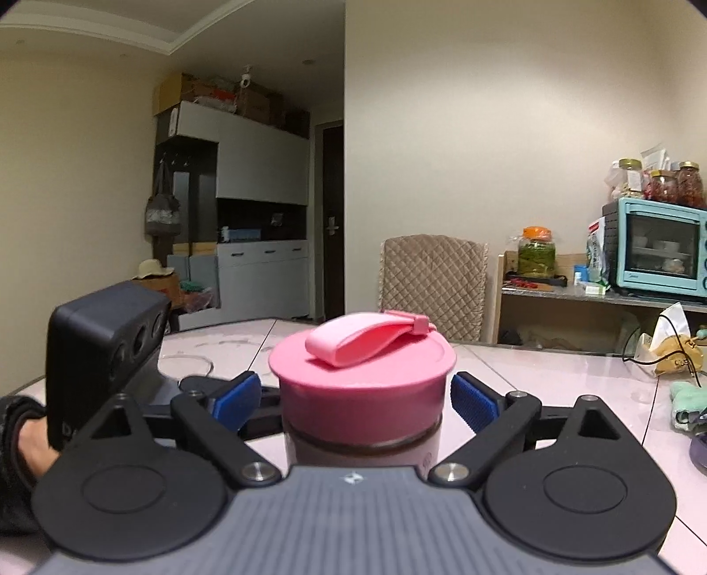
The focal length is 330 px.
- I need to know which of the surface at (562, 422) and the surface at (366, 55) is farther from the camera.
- the surface at (366, 55)
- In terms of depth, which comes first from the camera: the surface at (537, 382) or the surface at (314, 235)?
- the surface at (537, 382)
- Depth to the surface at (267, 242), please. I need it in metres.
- 2.80 m
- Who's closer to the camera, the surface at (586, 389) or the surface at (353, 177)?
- the surface at (586, 389)
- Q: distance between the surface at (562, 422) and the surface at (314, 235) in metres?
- 3.36 m
